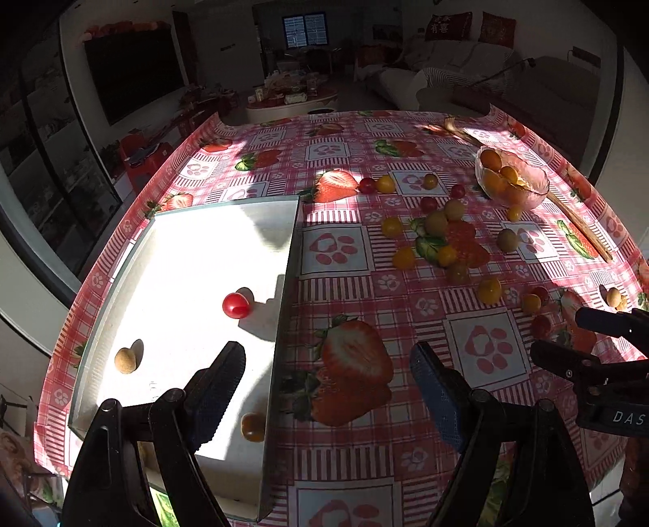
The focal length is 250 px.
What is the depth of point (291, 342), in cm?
19.3
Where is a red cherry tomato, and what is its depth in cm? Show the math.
Location: (235, 304)
Edge pixels: (236, 292), (236, 318)
Size in the image = 318 - 292 = 26 px
True size ≈ 2.2 cm
Distance = focal length * true size / size in the image = 250 * 2.2 / 26 = 21.2 cm
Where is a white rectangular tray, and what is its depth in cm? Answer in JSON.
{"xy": [192, 257], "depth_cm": 25.8}
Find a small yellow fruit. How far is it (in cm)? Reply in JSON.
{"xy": [447, 255], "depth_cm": 21.5}
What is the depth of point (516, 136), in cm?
41.1
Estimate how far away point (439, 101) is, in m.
1.010
